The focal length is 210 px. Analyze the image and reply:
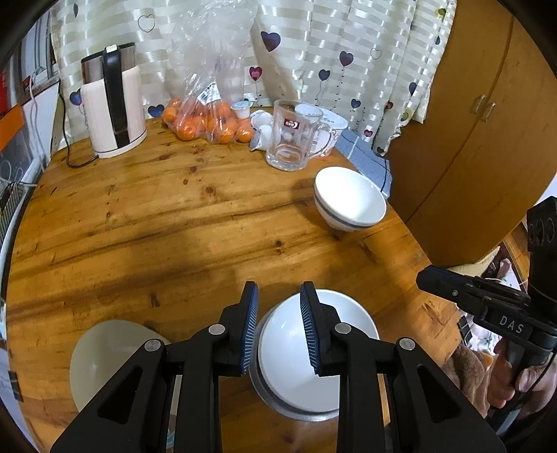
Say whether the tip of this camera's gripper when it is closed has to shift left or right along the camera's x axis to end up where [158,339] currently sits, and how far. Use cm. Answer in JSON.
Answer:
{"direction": "left", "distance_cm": 4.7}

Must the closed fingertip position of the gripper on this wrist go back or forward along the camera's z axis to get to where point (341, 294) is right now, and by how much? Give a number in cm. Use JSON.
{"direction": "forward", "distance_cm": 6.1}

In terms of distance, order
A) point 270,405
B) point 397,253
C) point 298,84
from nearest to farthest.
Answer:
point 270,405 → point 397,253 → point 298,84

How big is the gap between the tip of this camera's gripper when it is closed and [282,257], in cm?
14.5

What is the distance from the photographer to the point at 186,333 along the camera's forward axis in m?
0.197

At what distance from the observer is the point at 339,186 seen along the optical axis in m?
0.322

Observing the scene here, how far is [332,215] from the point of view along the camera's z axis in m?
0.266

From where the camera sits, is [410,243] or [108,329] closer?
[108,329]

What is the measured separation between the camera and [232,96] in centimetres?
39.6

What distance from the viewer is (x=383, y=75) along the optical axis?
599mm

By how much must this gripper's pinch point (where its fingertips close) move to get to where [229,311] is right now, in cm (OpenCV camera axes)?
(-2.2, 0.2, -3.6)

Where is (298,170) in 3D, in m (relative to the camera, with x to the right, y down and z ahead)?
(0.042, -0.119, 0.394)

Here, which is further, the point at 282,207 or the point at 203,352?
the point at 282,207

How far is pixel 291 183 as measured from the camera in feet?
1.210

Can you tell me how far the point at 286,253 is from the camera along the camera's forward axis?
280 mm

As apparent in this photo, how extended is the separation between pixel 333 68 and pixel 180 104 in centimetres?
57.8

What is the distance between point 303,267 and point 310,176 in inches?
7.67

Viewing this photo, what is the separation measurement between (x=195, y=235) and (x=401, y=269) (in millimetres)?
315

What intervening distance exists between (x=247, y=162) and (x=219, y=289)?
9.73 inches

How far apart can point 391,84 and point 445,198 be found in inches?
21.72

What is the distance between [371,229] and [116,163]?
1.665ft

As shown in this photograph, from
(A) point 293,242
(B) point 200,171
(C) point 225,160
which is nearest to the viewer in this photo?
(A) point 293,242

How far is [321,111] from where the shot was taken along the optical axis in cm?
32.2

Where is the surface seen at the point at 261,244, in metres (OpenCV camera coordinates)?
(-0.020, 0.014, 0.281)

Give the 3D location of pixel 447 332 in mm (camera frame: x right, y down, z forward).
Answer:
(280, 162, 239)

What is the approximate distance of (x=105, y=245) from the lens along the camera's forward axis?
0.229 m
